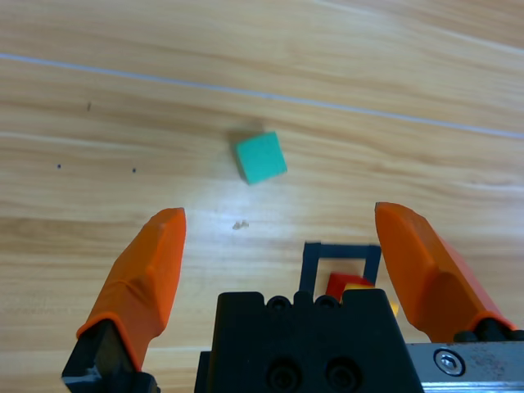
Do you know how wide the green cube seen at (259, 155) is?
42 millimetres.
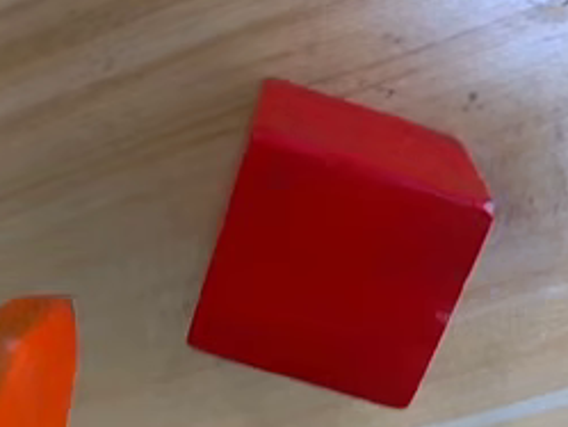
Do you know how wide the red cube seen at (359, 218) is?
39 millimetres.
